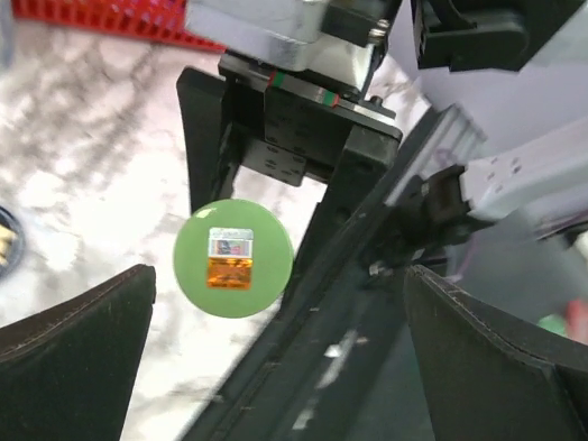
**Question:** What's the z-distance of the spot at (34, 242) from the camera, in millimeters? No need to be exact. Answer in a sentence.
**Answer:** The image puts the spot at (34, 242) at a depth of 398 millimeters.

**Question:** What's the camera-distance offset of the spot at (586, 274) beyond the spot at (457, 178), in millimeters? No need to be exact. Answer in a sentence.
**Answer:** Behind the spot at (457, 178), at a greater camera distance, sits the spot at (586, 274), by 349 millimeters.

**Question:** closer one? the spot at (102, 400) / the spot at (524, 384)
Answer in a sentence.
**Answer:** Comparing the spot at (102, 400) and the spot at (524, 384), the smaller distance from the camera belongs to the spot at (524, 384).

